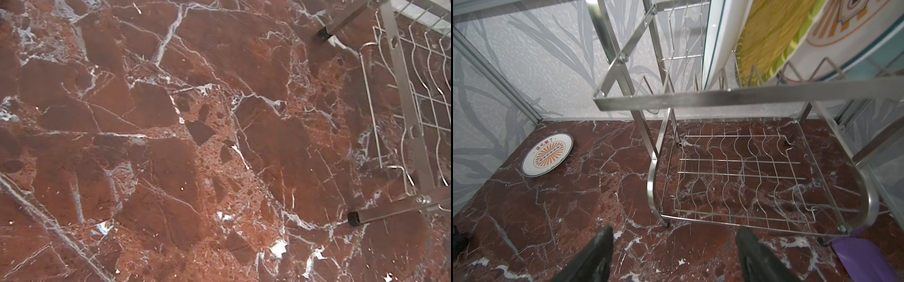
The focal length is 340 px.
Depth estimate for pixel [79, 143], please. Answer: Approximately 26.2cm
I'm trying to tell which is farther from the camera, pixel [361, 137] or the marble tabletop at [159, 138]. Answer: Pixel [361, 137]
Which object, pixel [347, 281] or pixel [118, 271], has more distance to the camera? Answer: Pixel [347, 281]
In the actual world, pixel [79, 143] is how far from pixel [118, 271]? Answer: Approximately 9.9cm
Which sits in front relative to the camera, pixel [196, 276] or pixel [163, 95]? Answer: Pixel [196, 276]
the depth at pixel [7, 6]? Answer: Approximately 26.7cm
